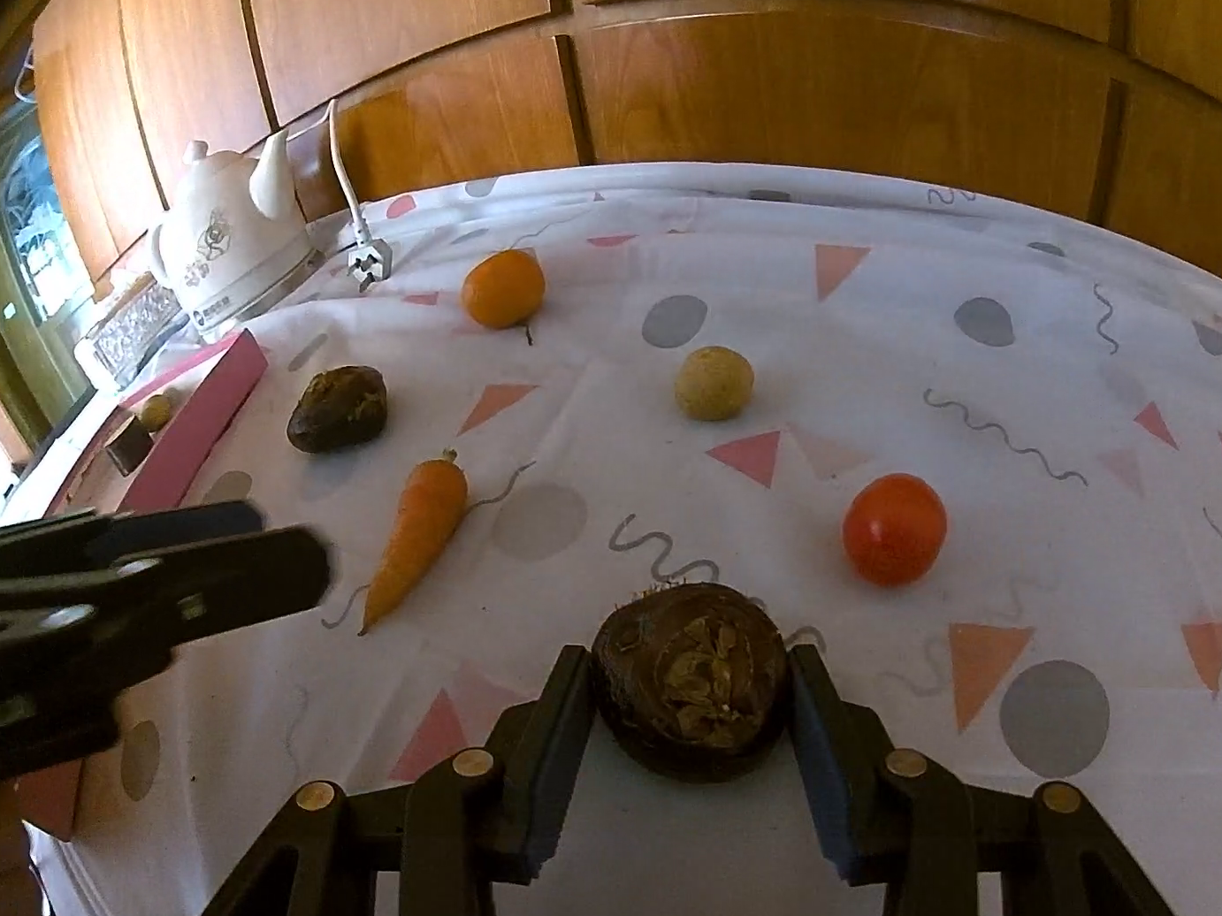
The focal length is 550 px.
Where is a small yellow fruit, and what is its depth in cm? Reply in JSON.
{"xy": [716, 377], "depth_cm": 17.2}
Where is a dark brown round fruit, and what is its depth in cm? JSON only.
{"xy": [691, 660], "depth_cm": 10.2}
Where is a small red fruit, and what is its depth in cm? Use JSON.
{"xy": [893, 529], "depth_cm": 12.2}
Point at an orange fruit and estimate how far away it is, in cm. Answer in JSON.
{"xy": [505, 289], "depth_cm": 22.1}
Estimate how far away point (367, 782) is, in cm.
10.4
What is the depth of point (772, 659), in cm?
10.6
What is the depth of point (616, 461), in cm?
17.4
